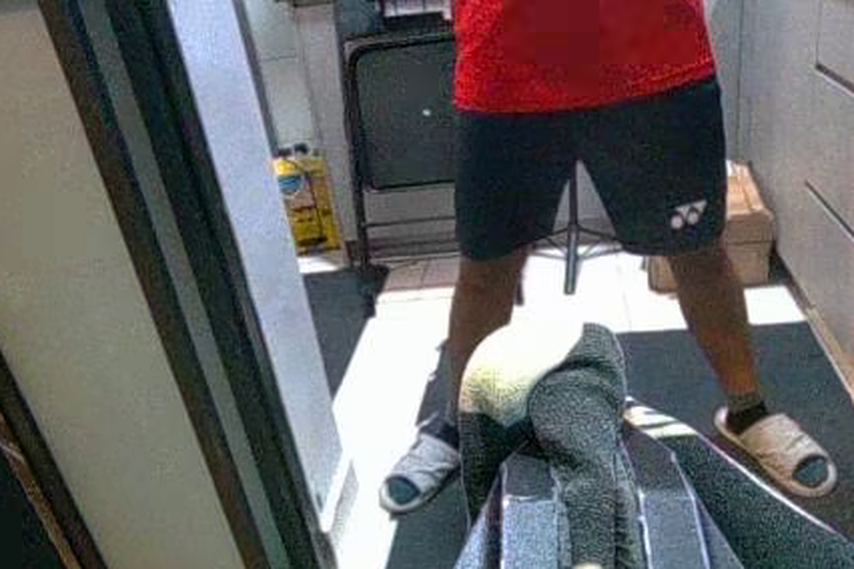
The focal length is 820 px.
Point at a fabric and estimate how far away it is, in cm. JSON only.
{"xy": [678, 201], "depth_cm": 115.2}
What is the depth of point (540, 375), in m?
0.101
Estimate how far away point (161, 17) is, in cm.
87.9
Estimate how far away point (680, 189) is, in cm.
114.3
